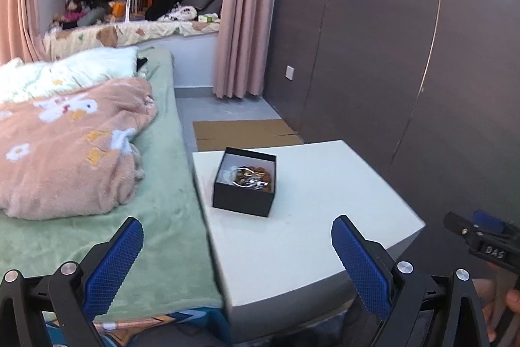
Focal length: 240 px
Does the small black open-topped cardboard box surpass 5.3 centimeters in width? Write 1 for yes and 0 for no.

1

How far does the green-covered bed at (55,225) sit from the jewelry at (249,177)? Reply in plain English.

I'd say 38.5 centimeters.

Give me the depth of the small black open-topped cardboard box. Reply in plain English.

Around 40.1 centimeters.

